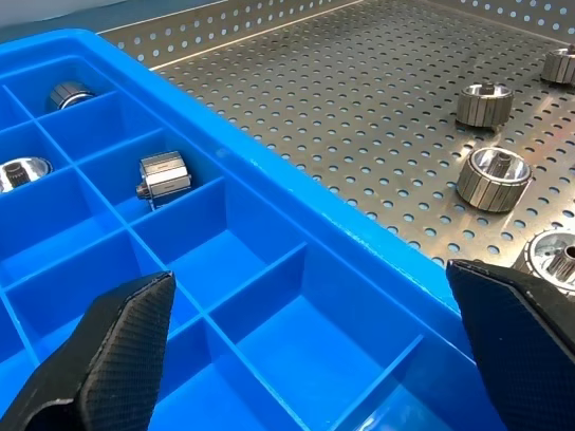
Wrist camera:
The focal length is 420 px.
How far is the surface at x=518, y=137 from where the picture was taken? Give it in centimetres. Somewhere near 33.8 cm.
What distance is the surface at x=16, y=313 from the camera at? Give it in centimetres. About 14.9 cm.
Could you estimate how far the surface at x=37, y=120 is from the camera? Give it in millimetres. Roughly 226 mm from the viewpoint.
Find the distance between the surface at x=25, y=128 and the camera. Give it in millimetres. Around 223 mm.
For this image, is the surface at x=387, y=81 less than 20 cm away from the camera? No
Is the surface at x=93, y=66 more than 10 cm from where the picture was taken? Yes
